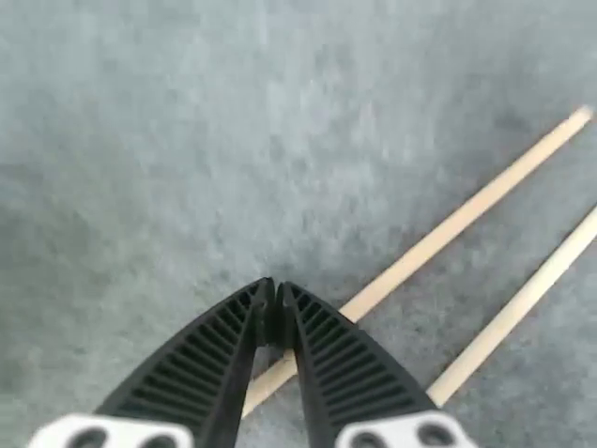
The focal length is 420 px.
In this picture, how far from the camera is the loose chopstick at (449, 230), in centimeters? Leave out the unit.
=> 14.3
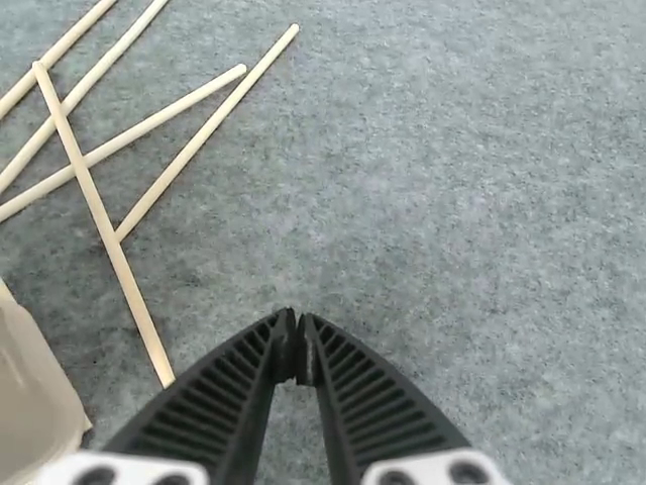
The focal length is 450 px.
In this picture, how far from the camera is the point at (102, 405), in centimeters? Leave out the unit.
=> 17.3
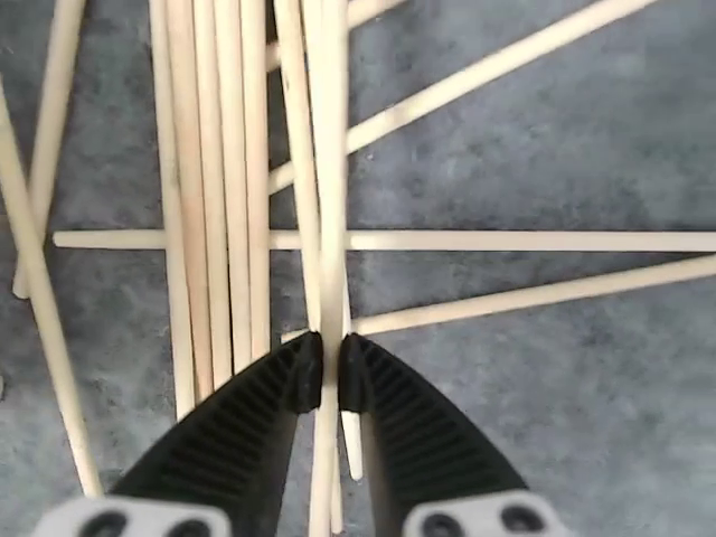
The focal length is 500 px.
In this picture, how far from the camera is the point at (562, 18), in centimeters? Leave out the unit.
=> 12.5
